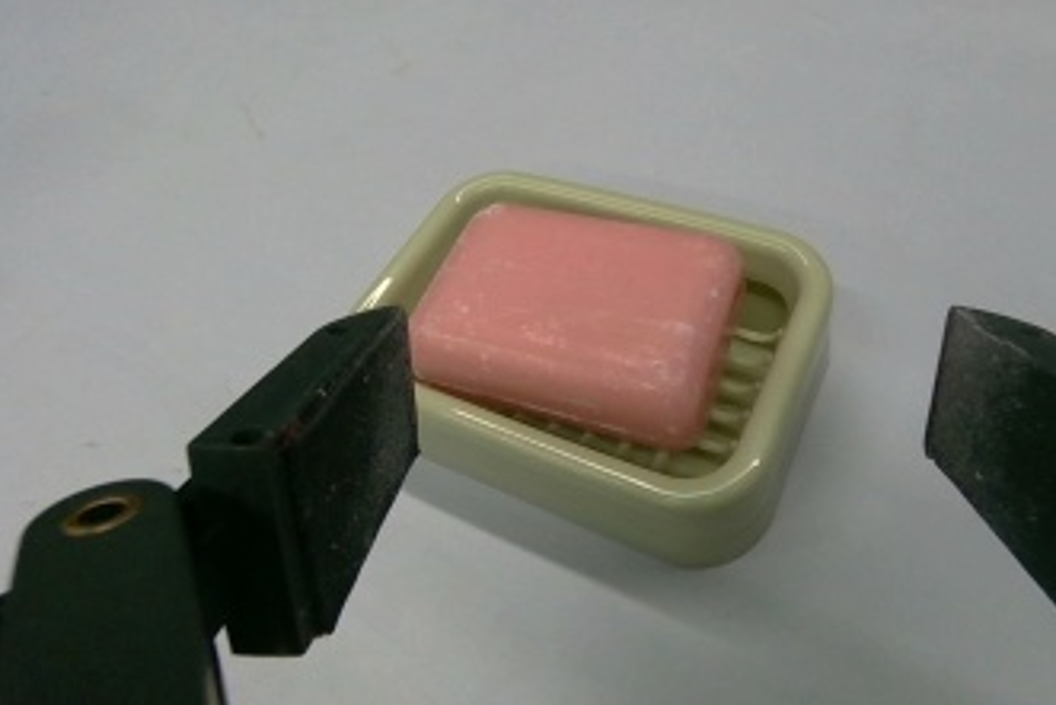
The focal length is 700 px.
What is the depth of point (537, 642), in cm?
16.5
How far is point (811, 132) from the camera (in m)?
0.256
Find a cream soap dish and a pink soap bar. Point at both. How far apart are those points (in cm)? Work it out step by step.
Cream soap dish: pixel (642, 499), depth ≈ 15.2 cm
Pink soap bar: pixel (579, 323), depth ≈ 16.3 cm
Offset in the image plane ≈ 4.1 cm
Depth offset = 16.3 − 15.2 = 1.1 cm
Distance = √(offset in the image plane² + depth offset²) = √(4.1² + 1.1²) = 4.2 cm
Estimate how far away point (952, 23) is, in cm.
28.1
